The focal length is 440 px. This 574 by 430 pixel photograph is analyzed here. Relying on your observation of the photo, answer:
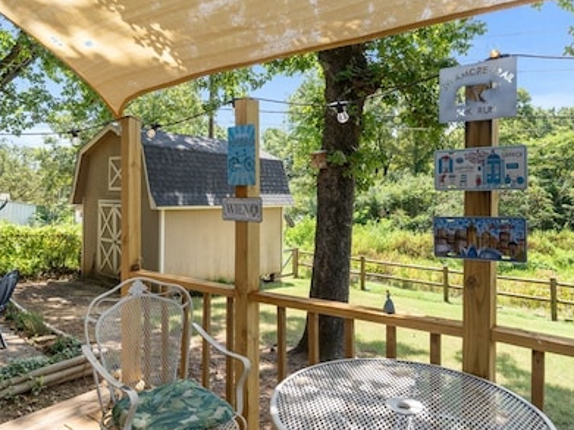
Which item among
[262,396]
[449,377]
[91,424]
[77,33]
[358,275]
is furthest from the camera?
[358,275]

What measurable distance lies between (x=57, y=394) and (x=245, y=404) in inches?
93.3

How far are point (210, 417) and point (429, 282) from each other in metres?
8.02

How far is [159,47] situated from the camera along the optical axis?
82.5 inches

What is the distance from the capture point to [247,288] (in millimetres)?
2290

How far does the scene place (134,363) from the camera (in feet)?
8.16

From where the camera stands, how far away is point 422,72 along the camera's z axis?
14.0 ft

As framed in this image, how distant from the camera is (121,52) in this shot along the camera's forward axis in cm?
214

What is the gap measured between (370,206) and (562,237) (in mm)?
5113

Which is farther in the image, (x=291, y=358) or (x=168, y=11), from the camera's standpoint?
(x=291, y=358)

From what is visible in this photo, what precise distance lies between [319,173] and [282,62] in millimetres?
1693

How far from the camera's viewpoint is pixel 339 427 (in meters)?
1.36

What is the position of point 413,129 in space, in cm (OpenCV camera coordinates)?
(133, -92, 476)

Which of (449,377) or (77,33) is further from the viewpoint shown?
(77,33)

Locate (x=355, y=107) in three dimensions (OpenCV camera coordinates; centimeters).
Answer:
(68, -107, 438)

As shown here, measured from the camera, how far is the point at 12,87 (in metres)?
8.47

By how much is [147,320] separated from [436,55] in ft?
13.7

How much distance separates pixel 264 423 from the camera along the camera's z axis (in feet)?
12.1

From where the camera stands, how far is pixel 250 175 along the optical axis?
2.24 metres

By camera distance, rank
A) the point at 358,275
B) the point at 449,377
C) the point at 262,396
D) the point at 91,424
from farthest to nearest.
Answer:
1. the point at 358,275
2. the point at 262,396
3. the point at 91,424
4. the point at 449,377

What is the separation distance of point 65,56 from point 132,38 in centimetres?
56

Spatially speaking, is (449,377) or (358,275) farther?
(358,275)

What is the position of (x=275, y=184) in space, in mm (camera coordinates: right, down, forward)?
(-299, -749, 10378)
